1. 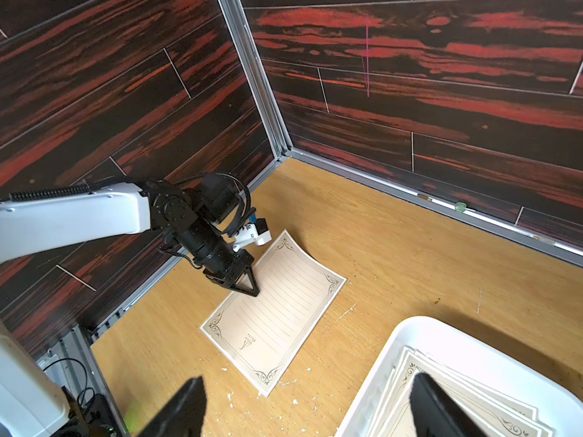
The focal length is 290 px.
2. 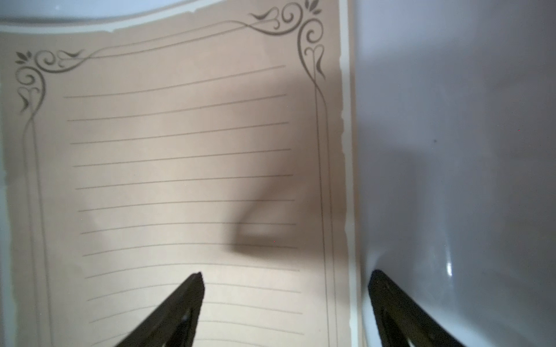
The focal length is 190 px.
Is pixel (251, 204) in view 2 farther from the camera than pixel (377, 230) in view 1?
no
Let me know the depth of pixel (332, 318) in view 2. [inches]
4.0 in
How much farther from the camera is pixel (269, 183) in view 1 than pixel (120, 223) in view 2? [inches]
29.1 in
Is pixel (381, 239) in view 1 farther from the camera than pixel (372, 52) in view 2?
yes
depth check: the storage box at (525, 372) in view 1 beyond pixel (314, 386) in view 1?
no
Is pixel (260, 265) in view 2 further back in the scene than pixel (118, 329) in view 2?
no
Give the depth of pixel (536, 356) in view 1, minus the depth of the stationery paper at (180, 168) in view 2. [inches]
12.0 in
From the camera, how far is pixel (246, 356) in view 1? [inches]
21.6 in
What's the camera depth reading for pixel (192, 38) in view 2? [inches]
3.8 in
